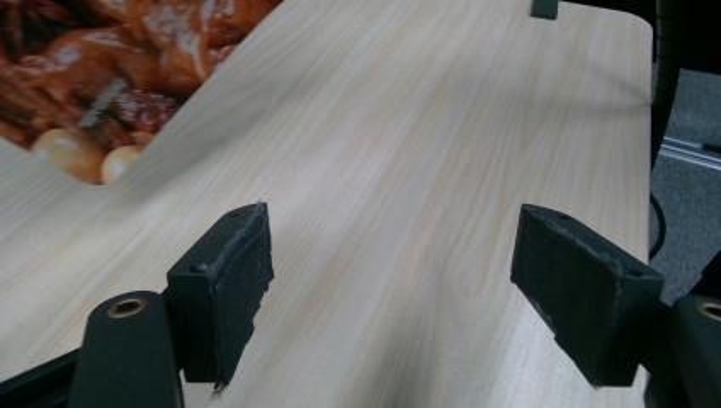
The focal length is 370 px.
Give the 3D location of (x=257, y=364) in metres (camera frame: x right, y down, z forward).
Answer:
(-0.041, 0.064, 0.146)

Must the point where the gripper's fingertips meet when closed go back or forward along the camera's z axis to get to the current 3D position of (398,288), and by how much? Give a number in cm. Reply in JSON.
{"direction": "forward", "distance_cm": 5.1}

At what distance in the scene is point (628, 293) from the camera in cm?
6.7

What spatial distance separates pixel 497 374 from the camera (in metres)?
0.142

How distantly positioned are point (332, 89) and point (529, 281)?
197 mm

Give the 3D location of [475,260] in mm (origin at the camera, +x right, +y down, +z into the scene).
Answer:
(53, 26, 172)

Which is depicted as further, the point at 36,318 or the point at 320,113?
the point at 320,113

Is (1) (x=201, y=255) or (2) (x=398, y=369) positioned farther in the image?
(2) (x=398, y=369)

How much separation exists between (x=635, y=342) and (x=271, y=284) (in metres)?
0.135

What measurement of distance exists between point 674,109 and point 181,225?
157.3cm

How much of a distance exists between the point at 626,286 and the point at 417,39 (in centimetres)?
26.4

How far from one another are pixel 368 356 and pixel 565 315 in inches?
3.39

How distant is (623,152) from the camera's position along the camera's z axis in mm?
211

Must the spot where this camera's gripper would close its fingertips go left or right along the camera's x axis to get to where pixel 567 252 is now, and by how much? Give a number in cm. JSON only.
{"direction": "right", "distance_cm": 3.6}

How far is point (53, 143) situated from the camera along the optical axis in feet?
0.518

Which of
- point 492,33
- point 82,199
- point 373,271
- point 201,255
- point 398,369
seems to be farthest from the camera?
point 492,33

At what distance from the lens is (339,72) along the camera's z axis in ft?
0.868

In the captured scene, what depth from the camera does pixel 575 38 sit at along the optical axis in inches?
11.23

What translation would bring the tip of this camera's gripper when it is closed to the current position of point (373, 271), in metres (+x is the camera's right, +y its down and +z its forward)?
(-0.004, 0.023, 0.056)

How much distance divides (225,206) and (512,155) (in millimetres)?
162

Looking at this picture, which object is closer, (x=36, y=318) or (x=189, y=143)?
(x=36, y=318)

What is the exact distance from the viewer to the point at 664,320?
6.7cm

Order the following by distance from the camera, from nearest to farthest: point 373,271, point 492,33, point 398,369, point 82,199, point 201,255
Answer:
point 201,255 → point 398,369 → point 373,271 → point 82,199 → point 492,33

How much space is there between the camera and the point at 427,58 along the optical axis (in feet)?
0.892

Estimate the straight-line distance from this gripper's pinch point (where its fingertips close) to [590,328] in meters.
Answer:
0.057

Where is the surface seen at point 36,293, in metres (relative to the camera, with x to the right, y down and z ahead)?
(-0.148, 0.041, 0.167)

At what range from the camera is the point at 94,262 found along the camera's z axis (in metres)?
0.176
